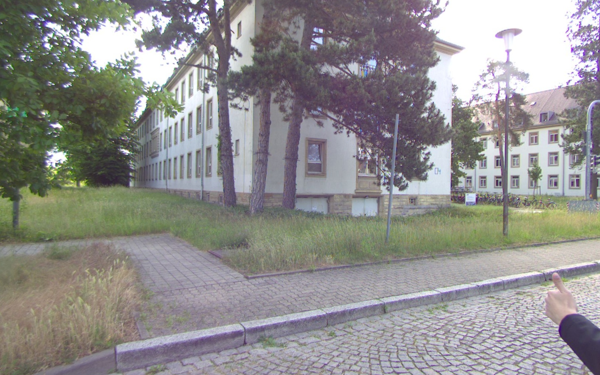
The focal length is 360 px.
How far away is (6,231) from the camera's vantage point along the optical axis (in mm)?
8753

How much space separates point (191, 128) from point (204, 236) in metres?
24.3

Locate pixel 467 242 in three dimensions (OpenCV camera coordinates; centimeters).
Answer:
(397, 124, 861)

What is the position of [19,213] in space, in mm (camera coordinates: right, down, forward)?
(-8498, 752, 10832)

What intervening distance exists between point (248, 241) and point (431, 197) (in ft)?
73.9

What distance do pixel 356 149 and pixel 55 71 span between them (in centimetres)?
1572

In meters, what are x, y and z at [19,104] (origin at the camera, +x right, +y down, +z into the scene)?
(-3.12, -0.88, 3.96)

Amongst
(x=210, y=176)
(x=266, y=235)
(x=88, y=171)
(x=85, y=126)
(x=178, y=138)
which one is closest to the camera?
(x=85, y=126)

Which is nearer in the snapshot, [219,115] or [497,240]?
[497,240]

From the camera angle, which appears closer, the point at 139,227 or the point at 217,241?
the point at 217,241

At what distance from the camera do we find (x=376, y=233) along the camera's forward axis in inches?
309

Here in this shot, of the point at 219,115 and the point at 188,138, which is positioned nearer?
the point at 219,115

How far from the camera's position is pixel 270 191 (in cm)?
2037

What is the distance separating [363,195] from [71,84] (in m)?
21.0

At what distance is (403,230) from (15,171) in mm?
7483

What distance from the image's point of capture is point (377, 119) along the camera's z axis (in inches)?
635

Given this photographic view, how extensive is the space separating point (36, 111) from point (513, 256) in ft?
29.4

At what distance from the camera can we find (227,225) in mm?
10038

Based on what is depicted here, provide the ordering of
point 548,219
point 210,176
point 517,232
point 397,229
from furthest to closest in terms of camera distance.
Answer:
point 210,176, point 548,219, point 517,232, point 397,229

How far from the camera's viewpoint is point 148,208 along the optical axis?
47.6ft

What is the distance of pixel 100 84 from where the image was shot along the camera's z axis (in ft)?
15.1

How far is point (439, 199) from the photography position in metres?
27.7

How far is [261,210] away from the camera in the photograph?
43.0 feet
